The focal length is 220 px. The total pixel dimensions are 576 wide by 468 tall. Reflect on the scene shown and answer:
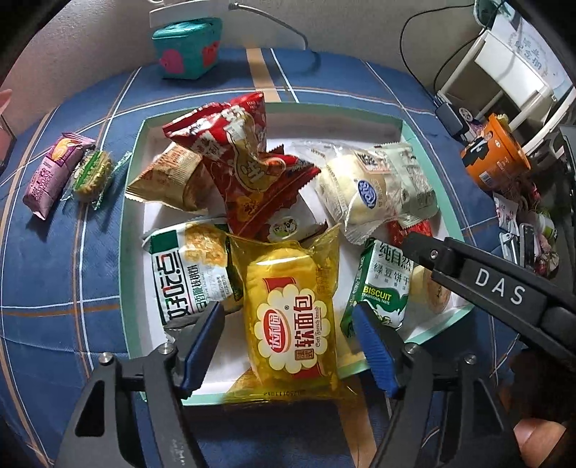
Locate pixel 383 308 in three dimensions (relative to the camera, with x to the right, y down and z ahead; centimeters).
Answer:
(6.6, 4.2, 13.8)

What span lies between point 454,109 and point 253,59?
1.244ft

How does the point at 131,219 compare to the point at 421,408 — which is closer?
the point at 421,408

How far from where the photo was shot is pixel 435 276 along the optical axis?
9.5 centimetres

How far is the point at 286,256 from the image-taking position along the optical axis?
0.381 feet

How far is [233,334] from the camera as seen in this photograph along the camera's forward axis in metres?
0.143

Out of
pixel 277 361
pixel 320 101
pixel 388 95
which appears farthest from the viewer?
pixel 388 95

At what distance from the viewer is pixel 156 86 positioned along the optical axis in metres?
0.206

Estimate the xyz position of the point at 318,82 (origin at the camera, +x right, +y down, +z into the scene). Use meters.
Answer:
(0.046, -0.237, 0.252)

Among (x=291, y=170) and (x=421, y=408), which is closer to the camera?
(x=421, y=408)

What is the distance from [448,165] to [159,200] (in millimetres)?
369

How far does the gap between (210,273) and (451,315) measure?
21.0 centimetres

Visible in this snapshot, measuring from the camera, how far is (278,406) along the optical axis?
13.0cm

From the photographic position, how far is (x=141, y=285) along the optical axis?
13.6 cm

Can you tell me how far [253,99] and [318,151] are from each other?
0.212ft

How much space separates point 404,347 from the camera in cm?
7.0

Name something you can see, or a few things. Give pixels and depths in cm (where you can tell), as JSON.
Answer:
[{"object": "shallow mint-rimmed tray", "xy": [131, 230], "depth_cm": 13.5}, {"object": "green biscuit packet", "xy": [382, 284], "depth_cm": 14.4}, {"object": "purple packet", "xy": [50, 176]}, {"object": "green wrapped snack", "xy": [92, 175]}, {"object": "teal box", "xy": [187, 49]}, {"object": "clear bun packet", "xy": [364, 191]}]

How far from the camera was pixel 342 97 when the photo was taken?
0.816 feet
